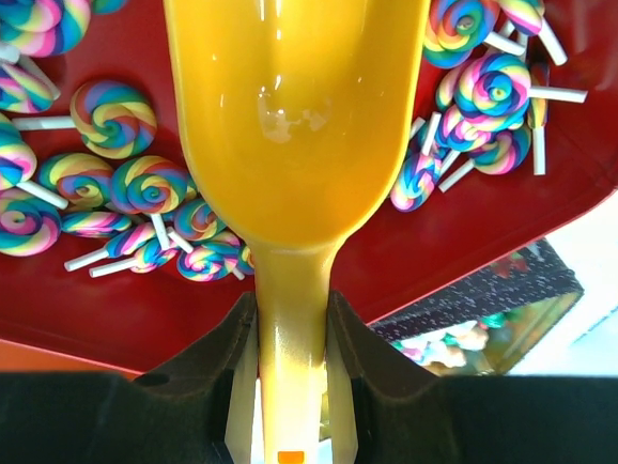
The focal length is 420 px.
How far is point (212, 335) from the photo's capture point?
0.10 m

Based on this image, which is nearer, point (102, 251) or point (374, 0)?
point (374, 0)

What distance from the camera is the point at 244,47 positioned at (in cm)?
11.1

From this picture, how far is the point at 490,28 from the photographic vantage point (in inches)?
5.08

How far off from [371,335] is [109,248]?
4.15 inches

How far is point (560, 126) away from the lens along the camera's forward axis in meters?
0.15

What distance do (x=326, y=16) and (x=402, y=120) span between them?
0.03 metres

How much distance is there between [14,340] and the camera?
0.12 m

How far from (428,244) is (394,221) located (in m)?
0.02

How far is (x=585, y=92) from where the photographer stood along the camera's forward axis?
135mm

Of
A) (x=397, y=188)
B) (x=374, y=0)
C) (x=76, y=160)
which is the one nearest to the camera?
(x=374, y=0)

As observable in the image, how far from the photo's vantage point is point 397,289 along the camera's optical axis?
170 mm

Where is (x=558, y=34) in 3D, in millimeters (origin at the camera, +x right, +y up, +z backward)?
(77, 61, -133)

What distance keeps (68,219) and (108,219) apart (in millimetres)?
13

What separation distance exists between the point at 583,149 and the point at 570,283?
11.6 centimetres

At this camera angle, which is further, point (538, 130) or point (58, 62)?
point (538, 130)

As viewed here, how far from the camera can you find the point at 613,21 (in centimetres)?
11.4

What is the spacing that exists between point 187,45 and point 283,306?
0.07 meters

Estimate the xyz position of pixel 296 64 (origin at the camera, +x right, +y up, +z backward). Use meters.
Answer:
(-0.003, 0.046, -0.117)

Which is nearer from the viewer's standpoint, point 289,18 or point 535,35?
point 289,18

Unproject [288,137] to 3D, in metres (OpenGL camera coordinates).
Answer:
(-0.006, 0.027, -0.123)

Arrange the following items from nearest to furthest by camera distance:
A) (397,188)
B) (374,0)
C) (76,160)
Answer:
(374,0), (76,160), (397,188)

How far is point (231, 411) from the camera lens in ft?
0.24
